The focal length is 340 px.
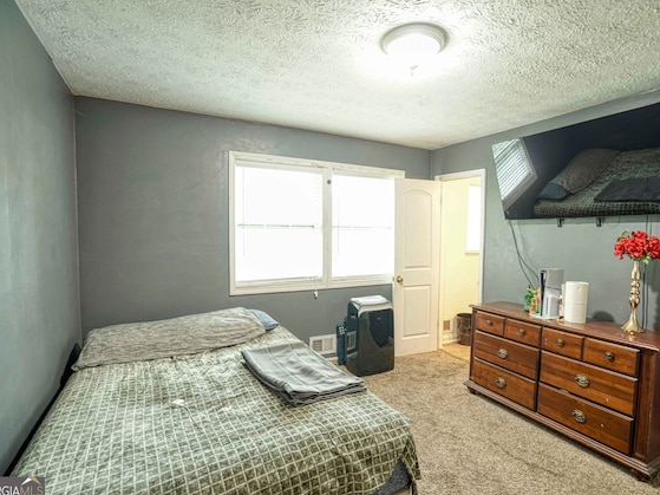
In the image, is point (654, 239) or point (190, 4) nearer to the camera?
point (190, 4)

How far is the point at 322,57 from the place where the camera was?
2.06 meters

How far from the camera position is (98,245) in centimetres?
290

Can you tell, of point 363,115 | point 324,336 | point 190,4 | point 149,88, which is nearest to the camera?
point 190,4

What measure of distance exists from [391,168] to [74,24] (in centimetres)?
307

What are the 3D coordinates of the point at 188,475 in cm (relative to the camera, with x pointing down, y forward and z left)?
(80, 122, 49)

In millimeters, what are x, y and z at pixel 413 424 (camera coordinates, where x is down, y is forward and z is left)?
(1361, 2567, -649)

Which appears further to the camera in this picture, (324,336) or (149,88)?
(324,336)

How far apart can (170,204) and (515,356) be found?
322 cm

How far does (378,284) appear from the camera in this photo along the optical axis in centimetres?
403

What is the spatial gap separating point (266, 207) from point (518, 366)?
2691 mm

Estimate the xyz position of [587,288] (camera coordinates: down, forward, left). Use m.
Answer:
(0.30, 2.39, -1.89)

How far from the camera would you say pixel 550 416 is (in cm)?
242

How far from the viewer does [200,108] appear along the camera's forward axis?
3017 mm

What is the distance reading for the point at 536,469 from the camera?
6.66 feet

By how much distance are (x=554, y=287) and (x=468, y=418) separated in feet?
4.11

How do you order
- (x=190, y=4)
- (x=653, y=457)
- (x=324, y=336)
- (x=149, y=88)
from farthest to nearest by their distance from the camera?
(x=324, y=336) → (x=149, y=88) → (x=653, y=457) → (x=190, y=4)

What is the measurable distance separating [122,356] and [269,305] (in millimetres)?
1394

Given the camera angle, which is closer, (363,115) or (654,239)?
(654,239)

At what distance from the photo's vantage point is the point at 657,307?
229cm

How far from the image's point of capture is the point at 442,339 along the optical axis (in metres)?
4.43

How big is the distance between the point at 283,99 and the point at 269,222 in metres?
1.21

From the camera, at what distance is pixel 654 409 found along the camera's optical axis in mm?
1926
